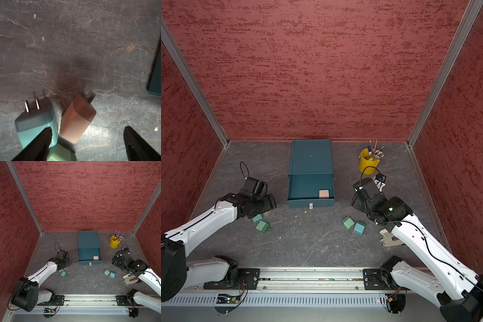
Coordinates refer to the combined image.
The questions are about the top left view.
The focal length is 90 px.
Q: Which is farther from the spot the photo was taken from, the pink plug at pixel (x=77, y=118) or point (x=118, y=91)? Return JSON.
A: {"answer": "point (x=118, y=91)"}
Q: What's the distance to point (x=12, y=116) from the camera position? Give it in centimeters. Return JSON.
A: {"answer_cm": 13.5}
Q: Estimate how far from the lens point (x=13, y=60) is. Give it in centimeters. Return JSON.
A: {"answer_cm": 13.0}
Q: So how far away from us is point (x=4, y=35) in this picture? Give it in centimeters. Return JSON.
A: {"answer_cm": 12.6}
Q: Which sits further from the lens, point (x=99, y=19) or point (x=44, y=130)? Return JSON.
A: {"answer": "point (x=99, y=19)"}
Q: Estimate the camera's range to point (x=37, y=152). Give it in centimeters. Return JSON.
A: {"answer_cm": 7.3}
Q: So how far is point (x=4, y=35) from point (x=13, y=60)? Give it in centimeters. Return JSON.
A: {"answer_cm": 3.2}
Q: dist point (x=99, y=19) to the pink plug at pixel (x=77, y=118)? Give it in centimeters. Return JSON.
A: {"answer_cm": 14.4}
